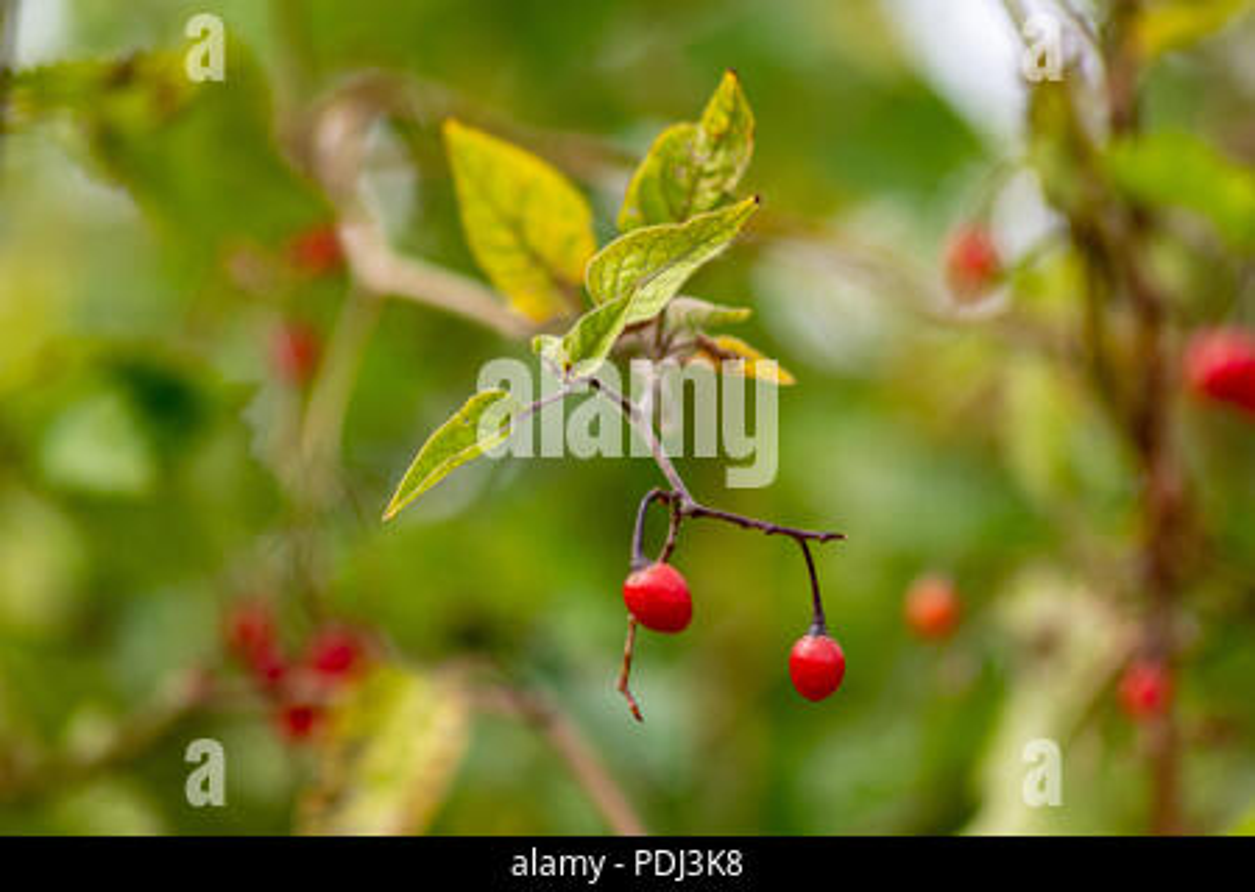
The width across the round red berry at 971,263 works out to nine millimetres.
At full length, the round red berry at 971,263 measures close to thirteen millimetres.
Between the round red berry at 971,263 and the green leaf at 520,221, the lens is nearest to the green leaf.
